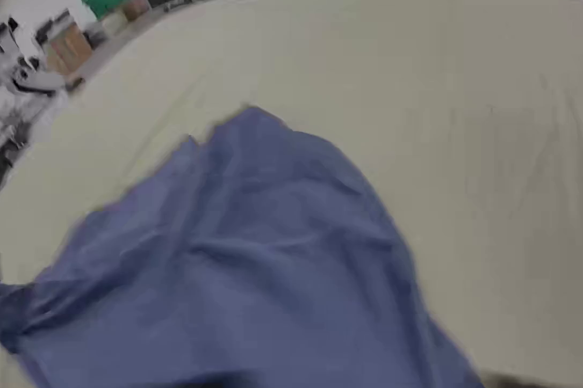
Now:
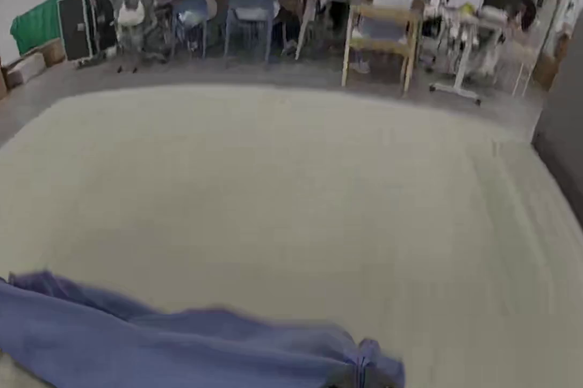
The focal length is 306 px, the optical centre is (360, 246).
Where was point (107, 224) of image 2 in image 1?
[256, 59]
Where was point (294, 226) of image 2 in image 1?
[467, 46]
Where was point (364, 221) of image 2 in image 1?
[532, 49]
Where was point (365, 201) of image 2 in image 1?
[527, 38]
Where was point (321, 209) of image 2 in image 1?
[488, 37]
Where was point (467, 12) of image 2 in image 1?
out of view
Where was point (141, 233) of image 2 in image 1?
[300, 57]
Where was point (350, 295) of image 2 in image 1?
[539, 94]
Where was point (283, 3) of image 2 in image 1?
out of view
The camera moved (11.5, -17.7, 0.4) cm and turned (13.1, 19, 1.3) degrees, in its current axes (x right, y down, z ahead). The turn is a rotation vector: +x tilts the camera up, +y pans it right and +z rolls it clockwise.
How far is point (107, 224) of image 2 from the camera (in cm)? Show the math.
Same point in image 1: (256, 59)
Lens distortion: too large to triangulate
Depth by eye ≈ 41.8 cm
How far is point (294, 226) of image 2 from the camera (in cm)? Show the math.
Same point in image 1: (467, 46)
Lens distortion: too large to triangulate
Depth by eye ≈ 46.8 cm
